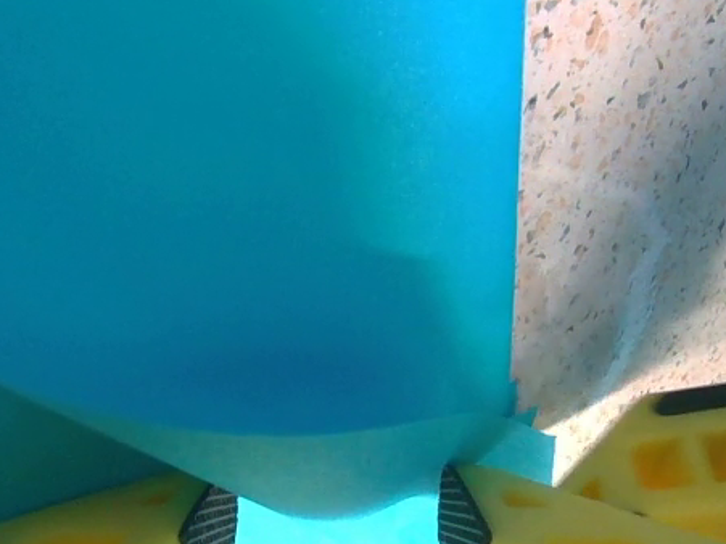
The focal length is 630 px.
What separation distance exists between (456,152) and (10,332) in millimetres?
64

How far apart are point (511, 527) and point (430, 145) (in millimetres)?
51

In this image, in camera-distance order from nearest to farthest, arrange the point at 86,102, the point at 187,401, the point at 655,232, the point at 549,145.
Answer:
the point at 86,102 < the point at 187,401 < the point at 549,145 < the point at 655,232

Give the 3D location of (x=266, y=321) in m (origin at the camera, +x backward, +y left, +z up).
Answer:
(-0.082, 0.013, -0.006)

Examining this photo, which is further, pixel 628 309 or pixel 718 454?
pixel 628 309

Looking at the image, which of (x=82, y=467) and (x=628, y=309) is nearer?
(x=82, y=467)

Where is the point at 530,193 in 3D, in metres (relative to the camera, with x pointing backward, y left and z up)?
(-0.113, -0.030, 0.014)

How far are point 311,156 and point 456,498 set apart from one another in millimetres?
48

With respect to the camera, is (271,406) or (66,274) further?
(271,406)

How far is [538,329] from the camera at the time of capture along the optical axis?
0.135 meters

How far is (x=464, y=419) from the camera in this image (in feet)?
0.416

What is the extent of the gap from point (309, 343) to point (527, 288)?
2.13 inches

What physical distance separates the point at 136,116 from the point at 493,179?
0.198ft

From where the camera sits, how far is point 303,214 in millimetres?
80

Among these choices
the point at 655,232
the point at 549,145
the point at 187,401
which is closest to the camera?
the point at 187,401

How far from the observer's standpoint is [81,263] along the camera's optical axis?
63 mm

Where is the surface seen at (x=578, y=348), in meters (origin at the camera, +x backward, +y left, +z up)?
(-0.151, -0.051, -0.018)

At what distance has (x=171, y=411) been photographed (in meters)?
0.078

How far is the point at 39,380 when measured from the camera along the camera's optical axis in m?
0.065

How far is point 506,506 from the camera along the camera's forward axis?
0.246 feet

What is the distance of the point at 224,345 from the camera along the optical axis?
7.9cm

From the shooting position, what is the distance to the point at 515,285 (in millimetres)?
122

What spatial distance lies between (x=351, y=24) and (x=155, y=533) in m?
0.062
